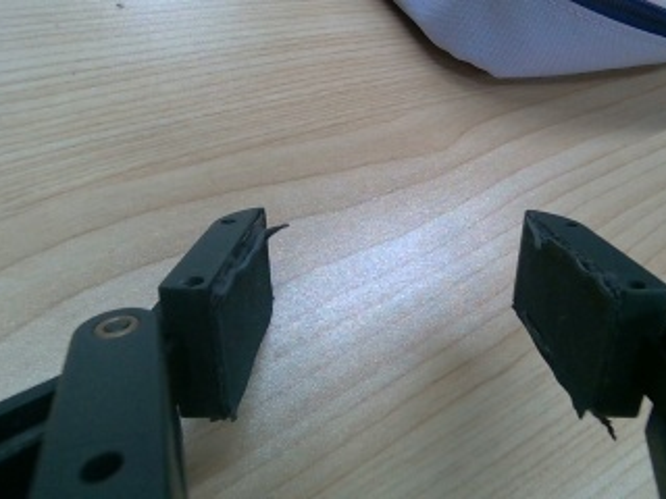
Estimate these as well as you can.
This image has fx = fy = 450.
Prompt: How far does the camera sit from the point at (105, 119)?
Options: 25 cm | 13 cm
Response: 13 cm

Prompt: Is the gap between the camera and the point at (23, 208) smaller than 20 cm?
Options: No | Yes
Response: Yes

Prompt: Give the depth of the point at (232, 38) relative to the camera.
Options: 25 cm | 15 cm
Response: 15 cm

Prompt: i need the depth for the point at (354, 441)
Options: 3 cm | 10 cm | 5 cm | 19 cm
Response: 10 cm

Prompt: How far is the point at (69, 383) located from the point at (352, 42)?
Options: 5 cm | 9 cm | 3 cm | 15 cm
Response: 15 cm

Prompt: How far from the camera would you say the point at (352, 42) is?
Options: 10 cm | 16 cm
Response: 16 cm

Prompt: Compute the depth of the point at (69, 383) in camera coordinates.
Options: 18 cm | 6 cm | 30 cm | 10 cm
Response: 6 cm

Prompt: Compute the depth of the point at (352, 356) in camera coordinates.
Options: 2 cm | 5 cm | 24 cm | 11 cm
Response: 11 cm

